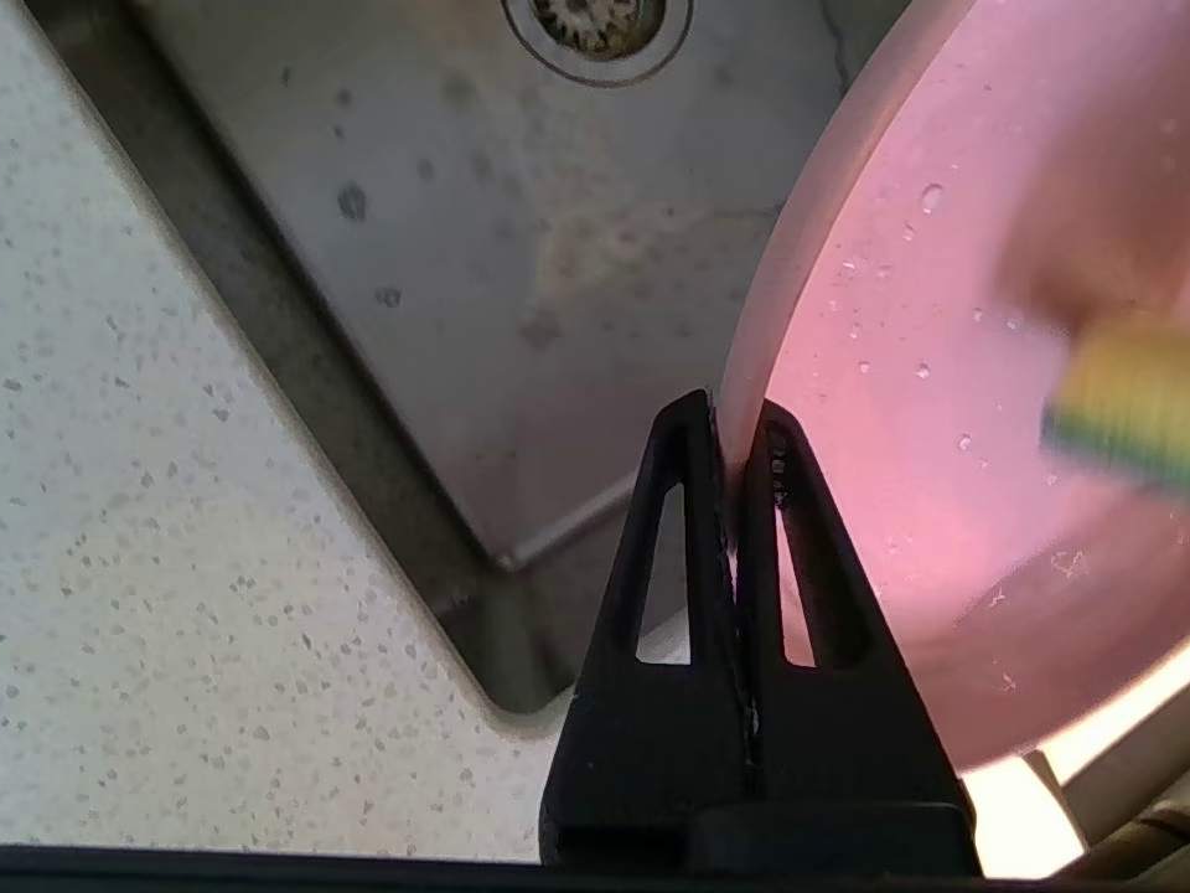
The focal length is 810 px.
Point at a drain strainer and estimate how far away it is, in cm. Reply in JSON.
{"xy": [604, 41], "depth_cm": 50.1}
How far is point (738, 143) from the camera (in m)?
0.518
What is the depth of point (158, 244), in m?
0.239
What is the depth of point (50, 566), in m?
0.227
